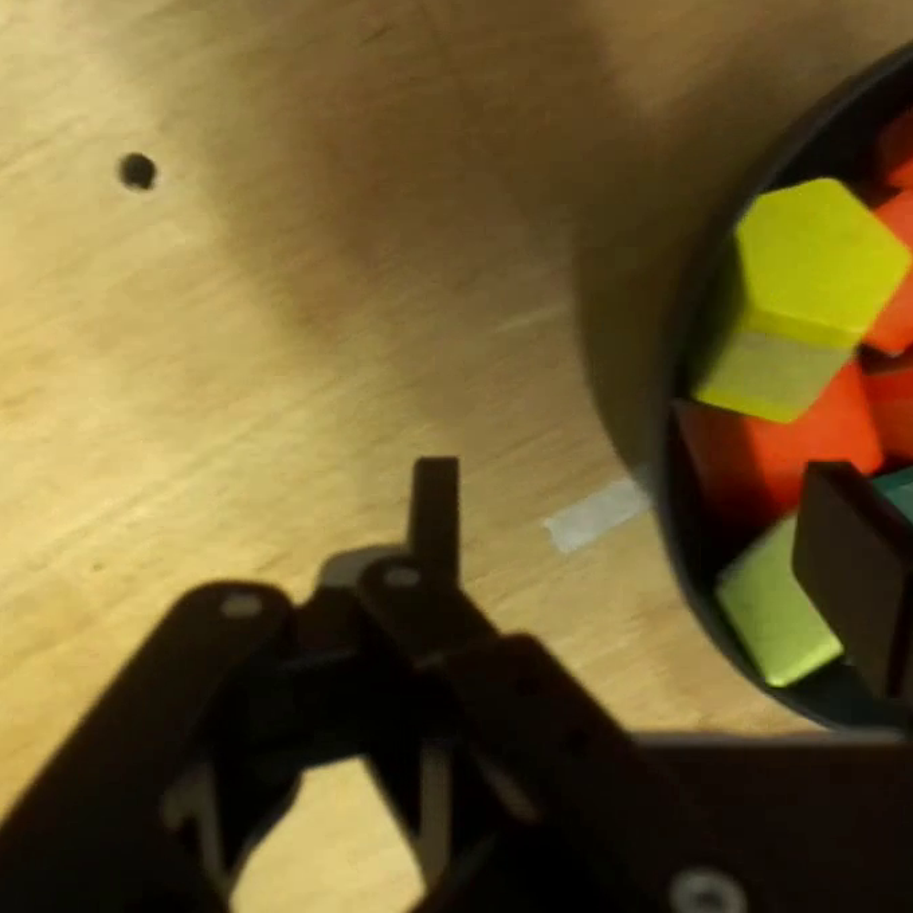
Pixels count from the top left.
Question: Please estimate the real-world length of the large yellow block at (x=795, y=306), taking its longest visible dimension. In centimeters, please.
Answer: Somewhere around 5.2 cm.

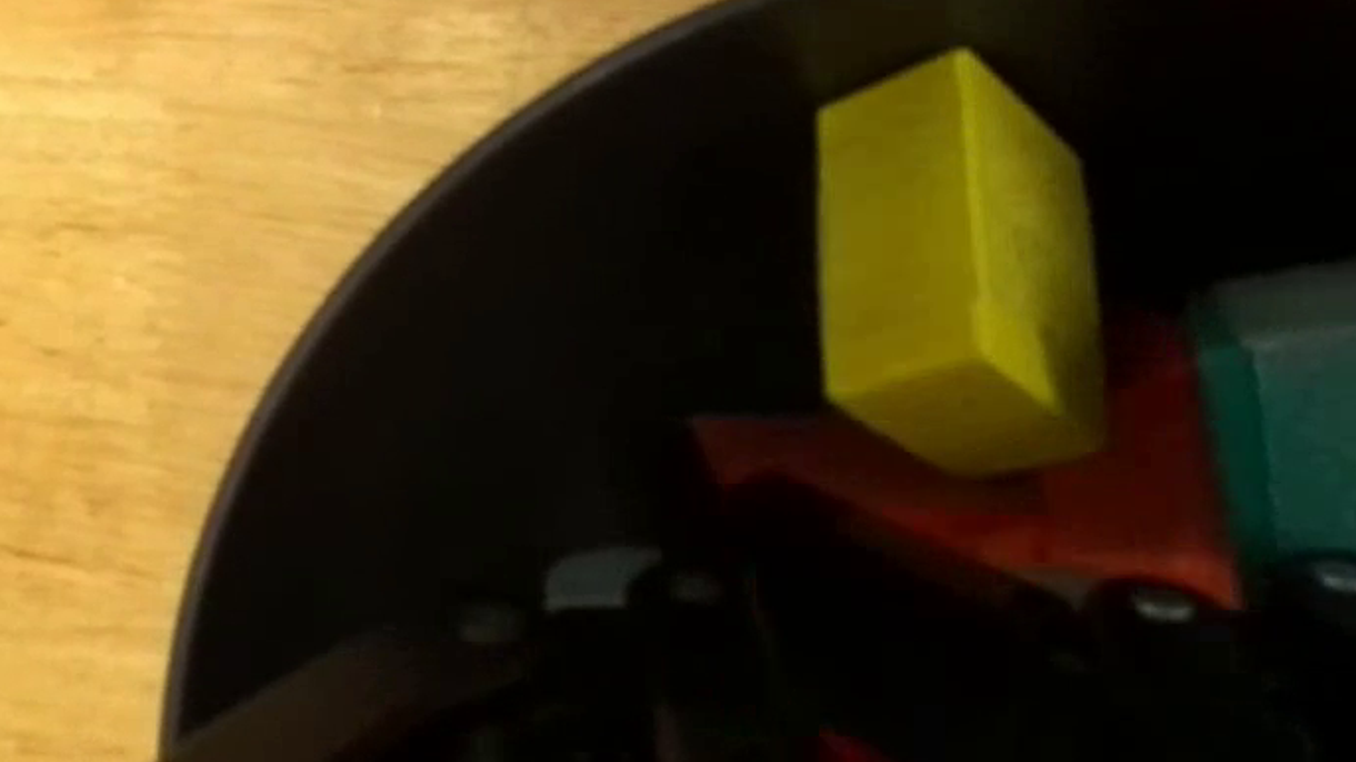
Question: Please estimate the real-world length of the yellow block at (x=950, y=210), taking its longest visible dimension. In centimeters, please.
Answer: Somewhere around 4.2 cm.

